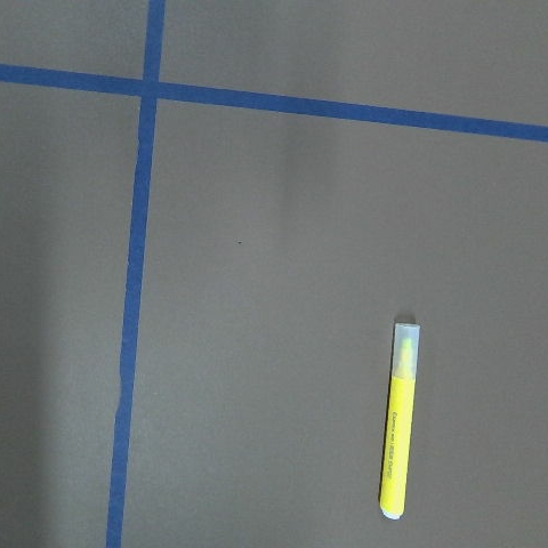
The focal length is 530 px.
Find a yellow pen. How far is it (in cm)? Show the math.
Location: (400, 422)
Edges: (391, 518), (407, 324)
Size in pixels = sqrt((407 - 391)^2 + (518 - 324)^2) = 195 px
Real size: about 13.7 cm
Depth = focal length * real size / size in pixels = 530 * 13.7 / 195 = 37.2 cm
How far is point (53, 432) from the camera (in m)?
0.343
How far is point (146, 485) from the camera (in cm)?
35.2
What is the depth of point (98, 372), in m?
0.342
